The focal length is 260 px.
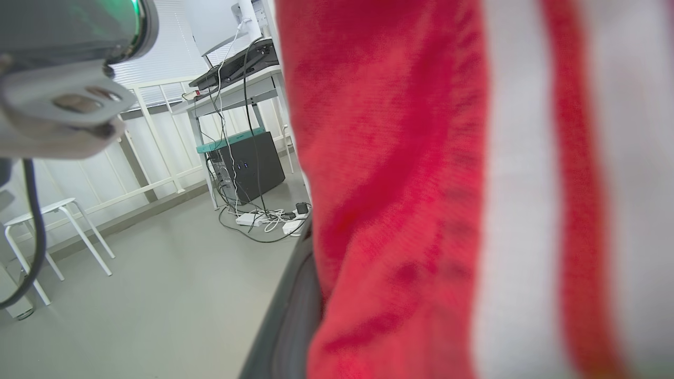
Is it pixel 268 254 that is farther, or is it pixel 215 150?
pixel 215 150

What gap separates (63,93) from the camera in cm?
6.4

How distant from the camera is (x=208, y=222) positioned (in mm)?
1854

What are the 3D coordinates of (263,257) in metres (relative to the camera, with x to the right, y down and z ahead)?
(-0.332, 0.321, 1.206)

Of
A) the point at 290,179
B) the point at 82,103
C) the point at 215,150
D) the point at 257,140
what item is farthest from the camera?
the point at 290,179

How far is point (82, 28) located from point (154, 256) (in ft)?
6.110

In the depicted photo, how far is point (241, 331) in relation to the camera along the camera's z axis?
0.818 metres

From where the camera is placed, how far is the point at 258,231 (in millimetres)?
1488

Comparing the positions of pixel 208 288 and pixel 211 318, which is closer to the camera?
pixel 211 318

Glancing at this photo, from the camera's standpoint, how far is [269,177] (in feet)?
7.541

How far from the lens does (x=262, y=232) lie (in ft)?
4.787

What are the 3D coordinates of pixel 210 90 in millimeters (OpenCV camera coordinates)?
(-690, -551, 1424)

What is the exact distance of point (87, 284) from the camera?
1427 mm

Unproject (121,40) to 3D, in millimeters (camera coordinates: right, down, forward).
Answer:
(-77, -54, 89)

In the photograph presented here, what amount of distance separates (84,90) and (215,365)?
88.9cm

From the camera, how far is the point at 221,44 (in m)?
1.316

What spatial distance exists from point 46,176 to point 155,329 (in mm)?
1940

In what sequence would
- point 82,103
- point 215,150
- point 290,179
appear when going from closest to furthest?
point 82,103 → point 215,150 → point 290,179

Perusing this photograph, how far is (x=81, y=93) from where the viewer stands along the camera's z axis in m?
0.068

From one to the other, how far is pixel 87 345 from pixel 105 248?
99.7 centimetres

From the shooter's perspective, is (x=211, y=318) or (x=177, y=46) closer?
(x=211, y=318)

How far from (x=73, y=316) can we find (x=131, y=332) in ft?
1.721

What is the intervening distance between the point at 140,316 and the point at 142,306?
74mm
